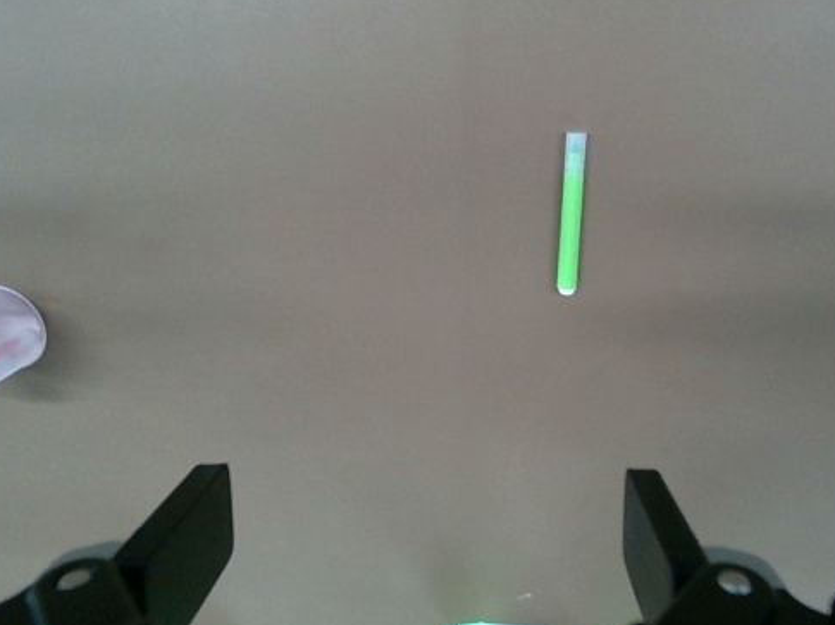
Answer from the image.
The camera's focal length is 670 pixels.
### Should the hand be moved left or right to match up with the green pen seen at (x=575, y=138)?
right

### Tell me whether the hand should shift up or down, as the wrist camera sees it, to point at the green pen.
up

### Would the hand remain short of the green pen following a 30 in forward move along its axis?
No.

